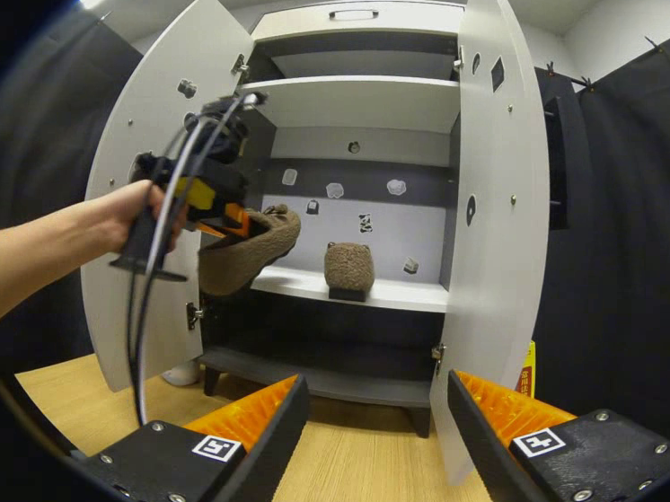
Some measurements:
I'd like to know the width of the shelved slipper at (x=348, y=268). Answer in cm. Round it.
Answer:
Approximately 7 cm.
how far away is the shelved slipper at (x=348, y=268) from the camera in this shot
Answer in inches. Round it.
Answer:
Approximately 16 in.
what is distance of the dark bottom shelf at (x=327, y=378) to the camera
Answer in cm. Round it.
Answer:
Approximately 46 cm.
